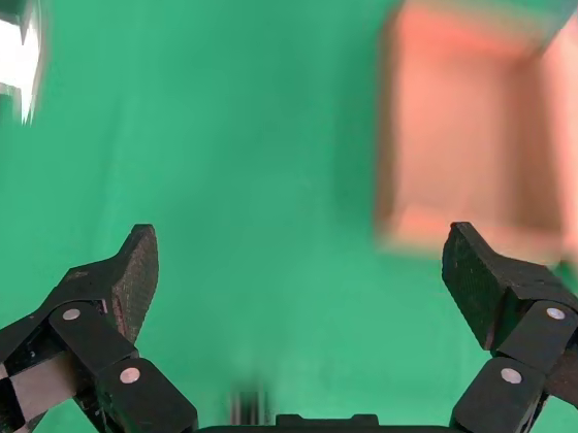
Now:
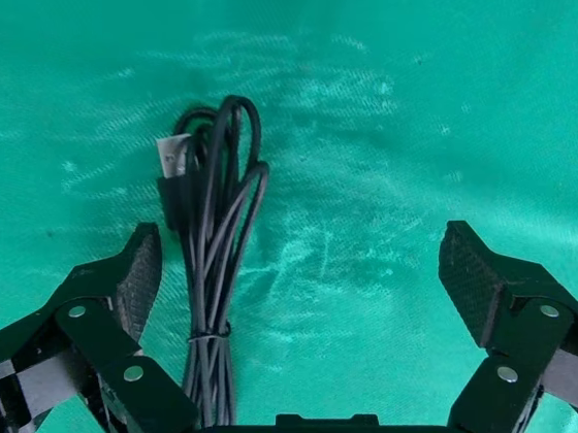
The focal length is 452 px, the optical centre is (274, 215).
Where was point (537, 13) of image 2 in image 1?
[367, 270]
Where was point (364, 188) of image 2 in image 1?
[313, 359]
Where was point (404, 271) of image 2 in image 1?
[341, 396]
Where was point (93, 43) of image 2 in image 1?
[192, 323]
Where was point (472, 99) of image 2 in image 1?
[350, 310]
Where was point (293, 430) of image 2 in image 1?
on the gripper
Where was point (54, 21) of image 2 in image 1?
[177, 318]
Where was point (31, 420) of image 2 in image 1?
on the gripper
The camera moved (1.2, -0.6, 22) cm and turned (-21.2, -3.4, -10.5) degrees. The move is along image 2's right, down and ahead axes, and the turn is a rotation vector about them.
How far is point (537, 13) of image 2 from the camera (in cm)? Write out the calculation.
In image 1: (367, 270)
Lens distortion: small
Without the rotation = (367, 270) rotated by (21.2, 3.4, 10.5) degrees = (401, 120)
Shift in x = 401 - 537 = -136 px
Pixels from centre = 401 - 274 = 127 px
Depth = (focal length × move right - pixels from centre × move ahead) / shift = (452 × 1.2 - 127 × 22) / (-136) = (542.4 - 2794) / (-136) = -2251.6 / (-136) = 16.6 cm
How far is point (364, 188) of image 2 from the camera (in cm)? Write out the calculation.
In image 1: (313, 359)
Lens distortion: small
Without the rotation = (313, 359) rotated by (21.2, 3.4, 10.5) degrees = (327, 195)
Shift in x = 327 - 364 = -37 px
Pixels from centre = 327 - 274 = 53 px
Depth = (focal length × move right - pixels from centre × move ahead) / shift = (452 × 1.2 - 53 × 22) / (-37) = (542.4 - 1166) / (-37) = -623.6 / (-37) = 16.9 cm
